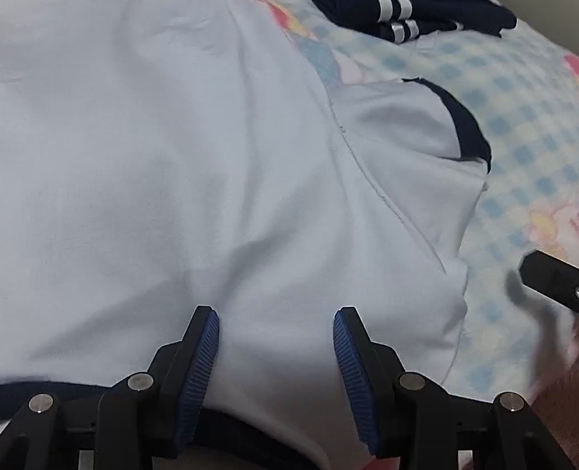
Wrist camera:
[request] Camera-to-surface at (362, 151) range? Roughly is fine. Spell it out.
[reply] Sixteen centimetres.
[request] how far between the surface at (169, 402) and the surface at (301, 231)
Roughly is fine. Spell it out.
[reply] Eight centimetres.
[request] From the camera's point of view, which is nearer: the surface at (103, 409) or the surface at (301, 231)?
[reply] The surface at (103, 409).
[request] Now find how far the surface at (362, 151) is from the surface at (43, 120). Roughly is fine. Spell it out.
[reply] Fifteen centimetres.
